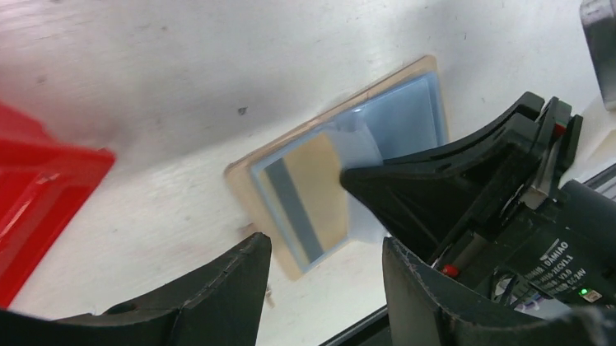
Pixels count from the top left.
(1) Please say distance from gripper finger tip until the red tray @ (46, 172).
(A) 2.4 centimetres
(B) 10.1 centimetres
(C) 4.9 centimetres
(D) 21.0 centimetres
Solution: B
